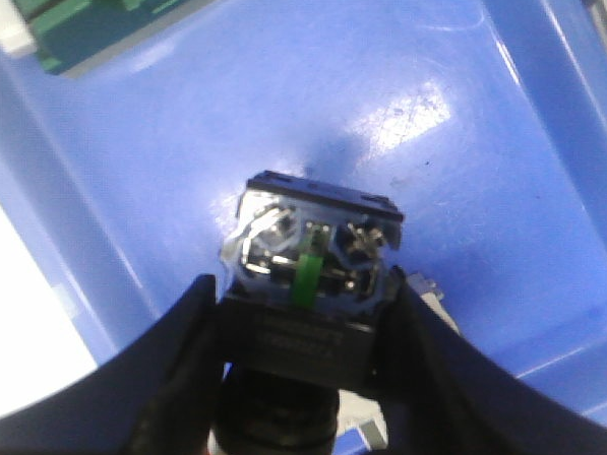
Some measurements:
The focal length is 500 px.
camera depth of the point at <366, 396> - 11.7 cm.
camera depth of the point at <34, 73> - 24.9 cm.
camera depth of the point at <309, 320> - 10.6 cm.
